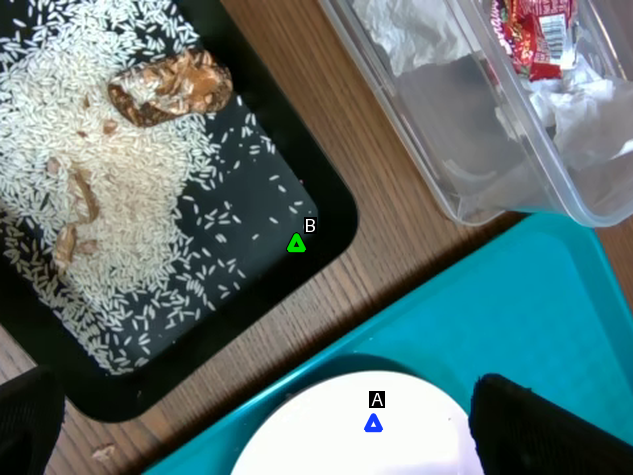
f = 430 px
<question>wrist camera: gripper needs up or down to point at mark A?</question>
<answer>down</answer>
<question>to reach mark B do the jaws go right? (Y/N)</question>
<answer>Y</answer>
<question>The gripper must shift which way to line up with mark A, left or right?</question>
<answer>right</answer>
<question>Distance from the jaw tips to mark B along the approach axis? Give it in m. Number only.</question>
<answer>0.177</answer>
